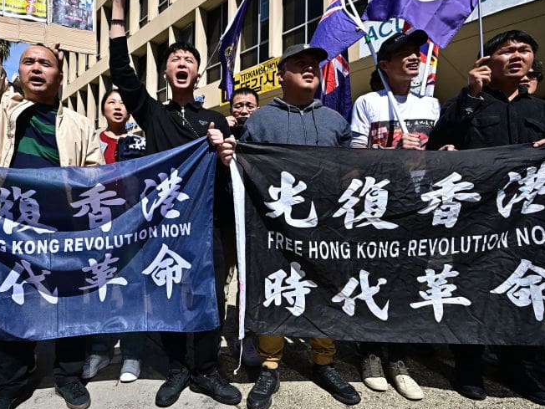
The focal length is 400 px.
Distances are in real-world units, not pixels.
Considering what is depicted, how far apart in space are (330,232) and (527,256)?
3.73ft

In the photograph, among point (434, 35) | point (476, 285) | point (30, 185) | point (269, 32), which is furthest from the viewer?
point (269, 32)

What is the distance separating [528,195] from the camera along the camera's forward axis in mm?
2595

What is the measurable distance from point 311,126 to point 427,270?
1111 millimetres

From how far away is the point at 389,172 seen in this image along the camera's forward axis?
2517 millimetres

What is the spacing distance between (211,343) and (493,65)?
2.55 metres

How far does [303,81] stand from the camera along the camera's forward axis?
2.61 metres

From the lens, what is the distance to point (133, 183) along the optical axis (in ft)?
7.68

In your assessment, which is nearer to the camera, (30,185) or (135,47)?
(30,185)

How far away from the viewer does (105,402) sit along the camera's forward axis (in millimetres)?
2348

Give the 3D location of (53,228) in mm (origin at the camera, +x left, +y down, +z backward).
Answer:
(1278, 142, -2218)

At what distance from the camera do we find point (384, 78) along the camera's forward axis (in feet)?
9.73

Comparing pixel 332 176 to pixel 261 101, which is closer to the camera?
pixel 332 176

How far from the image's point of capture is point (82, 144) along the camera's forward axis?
8.10 feet

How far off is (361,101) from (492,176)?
97cm

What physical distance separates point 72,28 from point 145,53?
45.3 feet

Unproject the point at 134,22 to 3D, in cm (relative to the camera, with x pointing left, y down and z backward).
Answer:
(621, -823, -1720)

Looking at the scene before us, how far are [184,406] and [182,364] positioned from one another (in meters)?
0.27

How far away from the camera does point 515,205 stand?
102 inches

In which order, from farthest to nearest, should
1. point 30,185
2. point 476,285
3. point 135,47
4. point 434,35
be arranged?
point 135,47
point 434,35
point 476,285
point 30,185

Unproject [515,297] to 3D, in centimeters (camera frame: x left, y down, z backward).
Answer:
(-137, 52, -256)

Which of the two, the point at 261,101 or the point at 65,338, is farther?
the point at 261,101

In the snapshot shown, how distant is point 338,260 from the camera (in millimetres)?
2475
